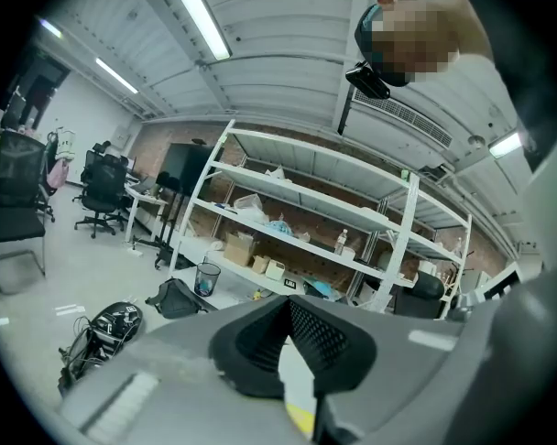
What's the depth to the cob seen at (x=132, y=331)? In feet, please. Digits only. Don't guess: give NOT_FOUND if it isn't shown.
NOT_FOUND

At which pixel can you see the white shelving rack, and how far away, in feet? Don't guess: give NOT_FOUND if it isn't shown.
(x=307, y=216), 5.4 feet

